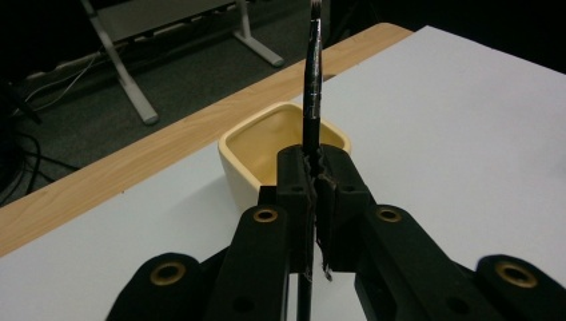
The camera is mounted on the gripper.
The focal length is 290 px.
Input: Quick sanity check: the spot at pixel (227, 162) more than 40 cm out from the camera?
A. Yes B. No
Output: B. No
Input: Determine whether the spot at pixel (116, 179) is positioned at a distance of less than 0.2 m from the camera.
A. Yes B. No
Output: B. No
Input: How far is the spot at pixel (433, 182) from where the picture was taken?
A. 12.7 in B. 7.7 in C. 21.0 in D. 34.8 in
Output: A. 12.7 in
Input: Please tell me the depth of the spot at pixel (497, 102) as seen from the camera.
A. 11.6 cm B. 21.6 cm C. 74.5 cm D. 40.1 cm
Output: D. 40.1 cm
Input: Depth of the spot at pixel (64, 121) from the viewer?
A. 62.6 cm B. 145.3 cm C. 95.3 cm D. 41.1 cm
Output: B. 145.3 cm
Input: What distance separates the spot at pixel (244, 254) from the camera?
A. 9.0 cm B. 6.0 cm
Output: B. 6.0 cm
